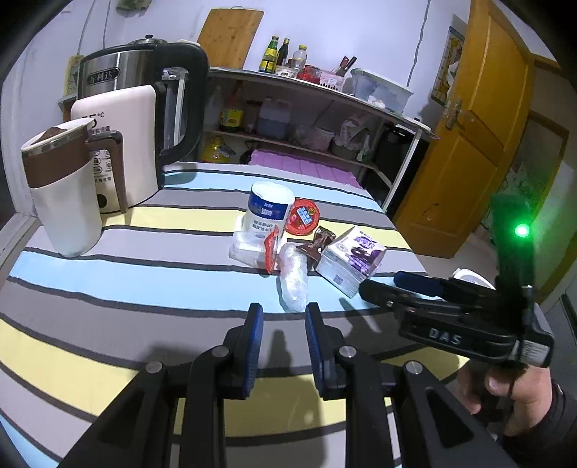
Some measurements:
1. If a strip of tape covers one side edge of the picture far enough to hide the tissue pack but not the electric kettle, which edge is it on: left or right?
Right.
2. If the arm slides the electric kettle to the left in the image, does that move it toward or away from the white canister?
Away from.
